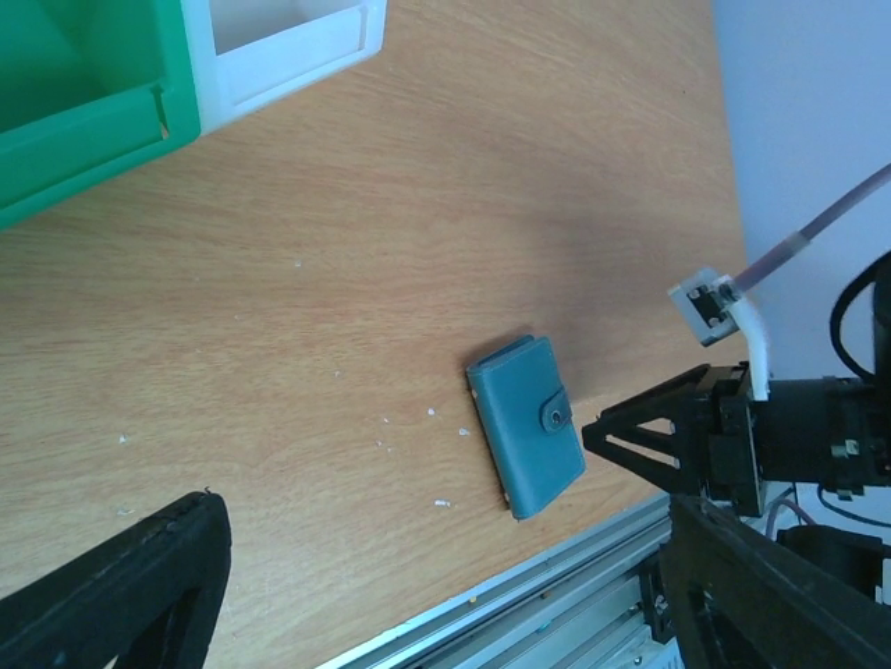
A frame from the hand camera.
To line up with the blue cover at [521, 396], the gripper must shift right.
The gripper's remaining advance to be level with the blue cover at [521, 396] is 0.237 m.
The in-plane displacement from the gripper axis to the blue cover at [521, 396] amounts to 0.049 m right and 0.126 m down.
